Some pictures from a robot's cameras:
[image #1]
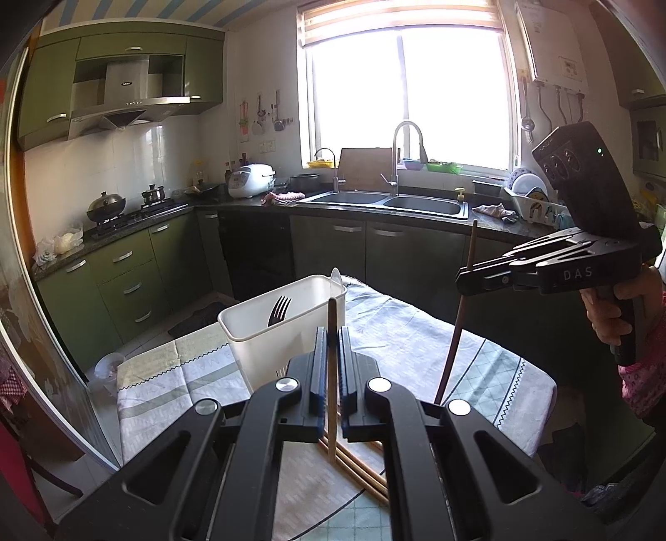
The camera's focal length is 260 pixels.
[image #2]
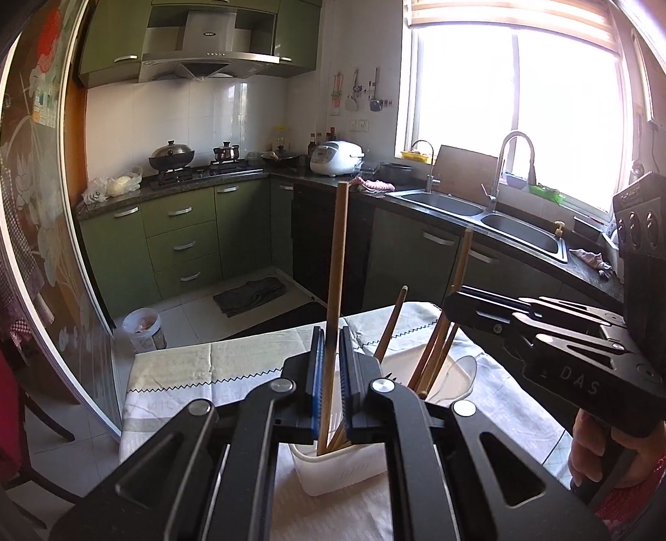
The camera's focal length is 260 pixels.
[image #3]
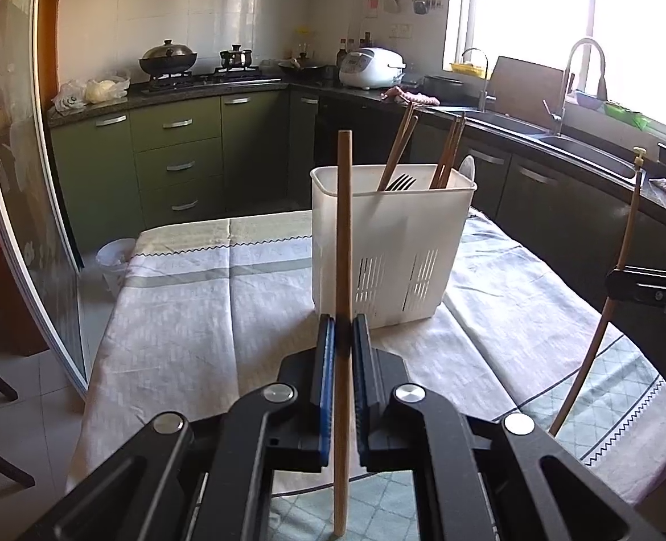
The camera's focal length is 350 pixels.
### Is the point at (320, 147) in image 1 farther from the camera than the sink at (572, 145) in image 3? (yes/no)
Yes.

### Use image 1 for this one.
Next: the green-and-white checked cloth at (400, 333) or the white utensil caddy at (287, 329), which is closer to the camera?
white utensil caddy

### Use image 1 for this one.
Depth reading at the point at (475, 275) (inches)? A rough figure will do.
7

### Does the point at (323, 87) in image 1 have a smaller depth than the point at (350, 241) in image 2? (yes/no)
No.

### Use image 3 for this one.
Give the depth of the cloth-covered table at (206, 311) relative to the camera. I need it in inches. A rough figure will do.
14

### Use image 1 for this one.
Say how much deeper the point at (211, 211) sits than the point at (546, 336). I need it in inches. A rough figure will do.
29

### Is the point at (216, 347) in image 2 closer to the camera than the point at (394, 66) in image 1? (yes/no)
Yes.

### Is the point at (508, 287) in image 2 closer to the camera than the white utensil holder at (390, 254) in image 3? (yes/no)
No.

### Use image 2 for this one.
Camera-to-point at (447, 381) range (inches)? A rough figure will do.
8

